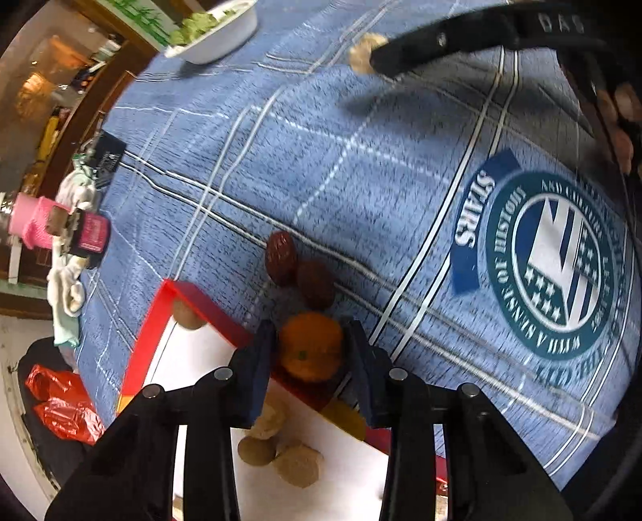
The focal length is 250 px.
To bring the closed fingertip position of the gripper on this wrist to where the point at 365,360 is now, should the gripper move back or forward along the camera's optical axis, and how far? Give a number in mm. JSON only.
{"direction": "back", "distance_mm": 43}

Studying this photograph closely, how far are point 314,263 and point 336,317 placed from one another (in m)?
0.031

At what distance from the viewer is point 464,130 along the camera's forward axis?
0.398 ft

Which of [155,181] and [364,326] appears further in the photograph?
[155,181]

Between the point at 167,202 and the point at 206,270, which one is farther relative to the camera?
the point at 167,202

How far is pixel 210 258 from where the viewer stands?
0.165 metres

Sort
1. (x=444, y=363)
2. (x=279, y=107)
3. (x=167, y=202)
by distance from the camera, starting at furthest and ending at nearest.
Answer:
(x=167, y=202), (x=279, y=107), (x=444, y=363)

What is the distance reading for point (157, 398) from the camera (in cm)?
6.1

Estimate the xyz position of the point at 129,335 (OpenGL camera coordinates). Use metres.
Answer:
(-0.173, -0.070, -0.185)

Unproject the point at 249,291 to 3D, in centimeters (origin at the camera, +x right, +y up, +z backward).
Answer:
(-3.7, -1.8, -15.0)

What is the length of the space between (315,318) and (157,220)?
0.168 meters

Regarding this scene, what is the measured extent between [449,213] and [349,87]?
11.6cm

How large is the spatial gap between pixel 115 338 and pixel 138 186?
168mm

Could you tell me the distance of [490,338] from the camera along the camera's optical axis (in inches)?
3.87

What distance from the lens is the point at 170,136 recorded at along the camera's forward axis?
0.697 feet

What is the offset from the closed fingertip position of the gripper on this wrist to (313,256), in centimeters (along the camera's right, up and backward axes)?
(0.3, 3.8, -0.7)

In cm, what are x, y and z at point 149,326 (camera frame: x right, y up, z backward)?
(-11.4, -4.5, -14.6)

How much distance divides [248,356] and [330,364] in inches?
1.52

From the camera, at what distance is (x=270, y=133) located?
0.161 metres

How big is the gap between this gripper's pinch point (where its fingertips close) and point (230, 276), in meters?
0.064

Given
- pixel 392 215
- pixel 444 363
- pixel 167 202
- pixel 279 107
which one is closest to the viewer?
pixel 444 363

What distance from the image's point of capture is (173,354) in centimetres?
15.7

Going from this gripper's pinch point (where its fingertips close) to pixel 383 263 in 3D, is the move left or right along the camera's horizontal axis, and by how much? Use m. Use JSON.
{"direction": "right", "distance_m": 0.039}

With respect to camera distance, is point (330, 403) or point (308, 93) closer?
point (330, 403)

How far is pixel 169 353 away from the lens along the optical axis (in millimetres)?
158

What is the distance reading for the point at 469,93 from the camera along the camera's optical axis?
120 mm

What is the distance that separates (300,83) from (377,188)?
0.104 meters
